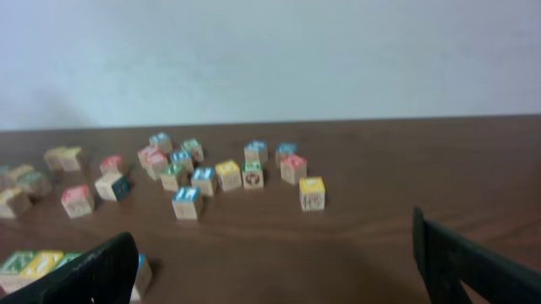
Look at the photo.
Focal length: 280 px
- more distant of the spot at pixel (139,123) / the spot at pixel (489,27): the spot at pixel (139,123)
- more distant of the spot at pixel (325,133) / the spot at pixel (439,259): the spot at pixel (325,133)
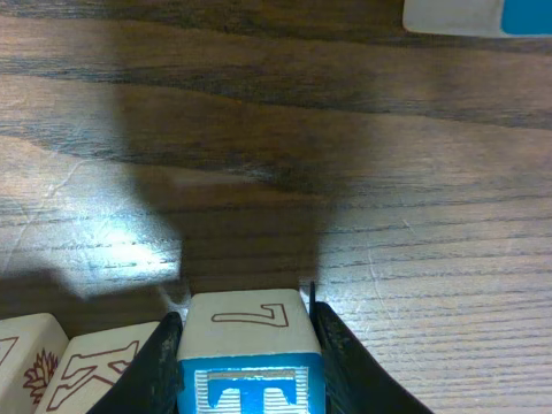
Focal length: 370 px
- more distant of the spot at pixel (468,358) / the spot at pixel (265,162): the spot at pixel (468,358)
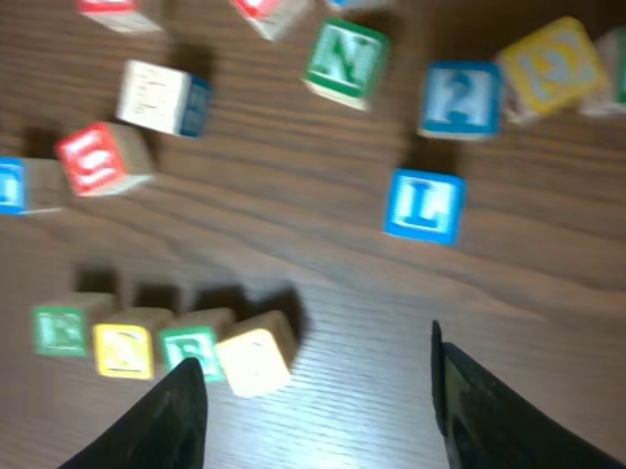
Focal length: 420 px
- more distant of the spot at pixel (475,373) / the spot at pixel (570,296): the spot at pixel (570,296)
